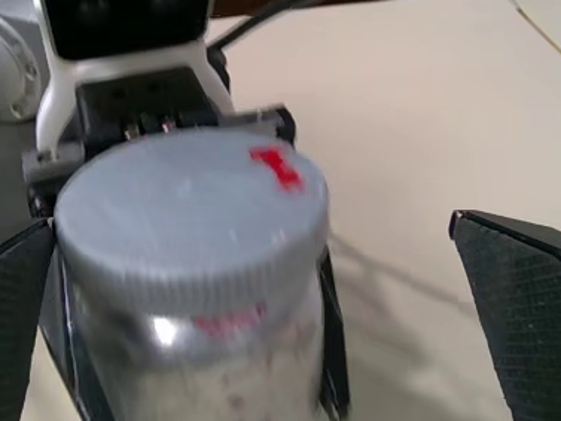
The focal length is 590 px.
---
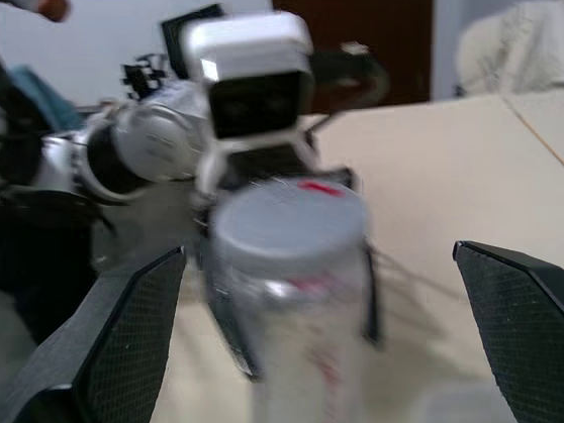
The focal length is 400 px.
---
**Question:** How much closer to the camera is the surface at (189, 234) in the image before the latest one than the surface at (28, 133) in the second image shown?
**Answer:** 21.9 centimeters

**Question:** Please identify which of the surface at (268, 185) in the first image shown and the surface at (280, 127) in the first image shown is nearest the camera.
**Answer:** the surface at (268, 185) in the first image shown

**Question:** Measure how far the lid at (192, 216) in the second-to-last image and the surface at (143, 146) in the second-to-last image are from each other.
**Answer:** approximately 2.9 centimeters

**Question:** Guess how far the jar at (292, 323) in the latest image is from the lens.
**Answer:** approximately 11.5 centimeters

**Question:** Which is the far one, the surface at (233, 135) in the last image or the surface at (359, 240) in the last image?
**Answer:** the surface at (233, 135) in the last image

